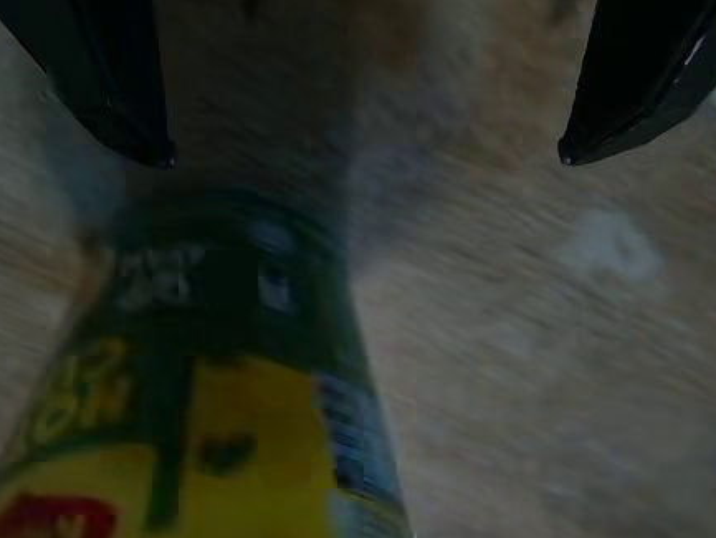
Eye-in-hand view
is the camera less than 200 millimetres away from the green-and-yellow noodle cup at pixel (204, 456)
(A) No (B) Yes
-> B
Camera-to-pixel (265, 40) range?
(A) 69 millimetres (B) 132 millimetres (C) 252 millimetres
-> B
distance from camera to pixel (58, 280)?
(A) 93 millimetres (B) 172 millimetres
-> B
